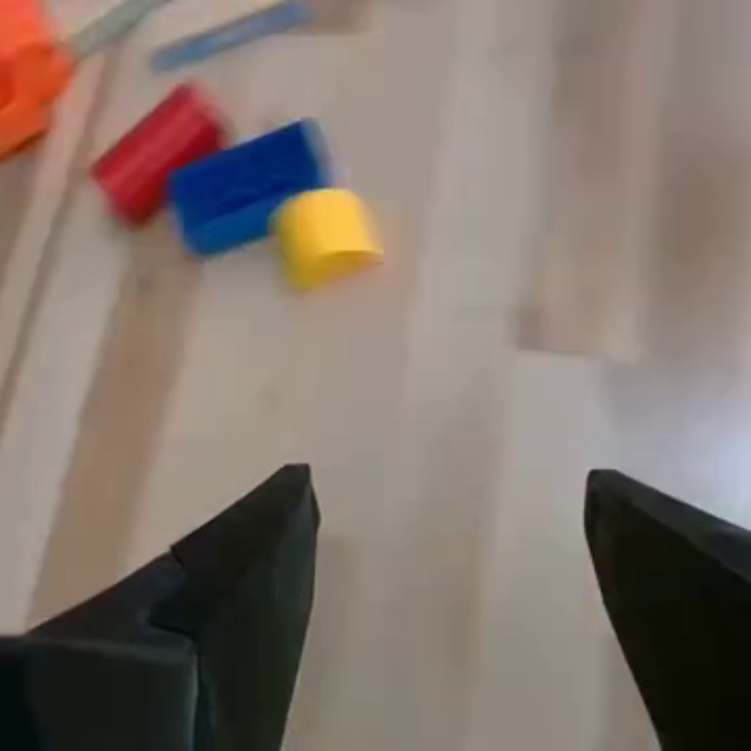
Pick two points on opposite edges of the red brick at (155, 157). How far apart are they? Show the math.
Real span ≈ 6.1 cm
Edge pixels: (108, 205), (210, 103)
Apparent span = √((210 - 108)² + (205 - 103)²) = 144 px
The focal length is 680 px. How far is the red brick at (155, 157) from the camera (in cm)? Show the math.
Distance from the camera = focal length · real span / apparent span = 680 · 6.1 / 144 = 28.8 cm
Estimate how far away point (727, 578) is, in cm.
6.8
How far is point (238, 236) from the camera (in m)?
0.282
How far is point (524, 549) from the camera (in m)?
0.240
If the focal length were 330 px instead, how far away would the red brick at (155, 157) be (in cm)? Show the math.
Distance from the camera = focal length · real span / apparent span = 330 · 6.1 / 144 = 14.0 cm
